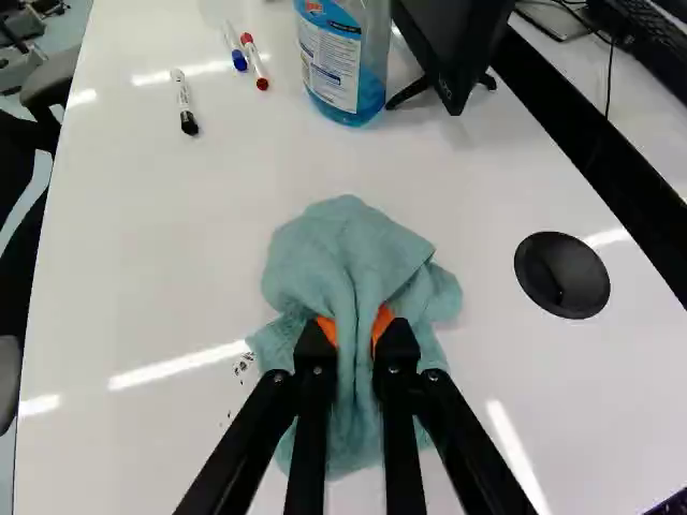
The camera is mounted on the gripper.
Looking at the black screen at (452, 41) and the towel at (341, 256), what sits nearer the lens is the towel.
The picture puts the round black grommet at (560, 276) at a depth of 24.5 cm.
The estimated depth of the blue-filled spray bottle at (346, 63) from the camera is 25.7 cm.
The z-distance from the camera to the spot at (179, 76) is 34.6 cm.
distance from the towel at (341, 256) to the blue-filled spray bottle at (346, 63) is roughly 21.9 cm
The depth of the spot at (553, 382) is 21.1 cm.
